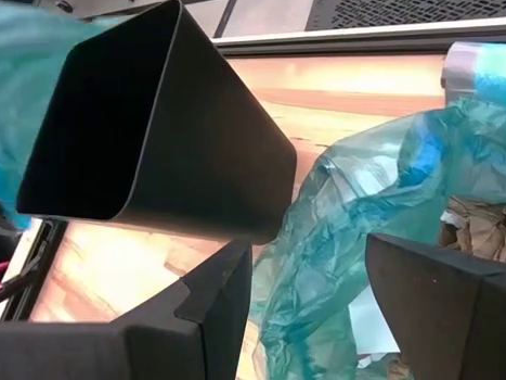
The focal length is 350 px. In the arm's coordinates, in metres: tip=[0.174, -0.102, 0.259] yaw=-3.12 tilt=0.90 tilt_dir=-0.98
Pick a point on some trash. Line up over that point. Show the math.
Trash: pixel (501, 233)
Where the gripper would land: (453, 295)
Gap right in the image ≈ 0.049 m
Gap up in the image ≈ 0.035 m
Image right, in the arm's axes = (cos(yaw), sin(yaw)) = (cos(-3.12), sin(-3.12)) = (-1.000, -0.022)
Image up, in the arm's axes = (-sin(yaw), cos(yaw)) = (0.022, -1.000)
Move = gap right × image right + gap up × image up = 0.049 × (-1.000, -0.022) + 0.035 × (0.022, -1.000) = (-0.048, -0.036) m
Target = tip + move = (0.174, -0.102) + (-0.048, -0.036) = (0.126, -0.138) m
Distance to move = √((-0.048)² + (-0.036)²) = 0.060 m
Lined up already (within 0.02 m)? 0.060 ≥ 0.02, so no
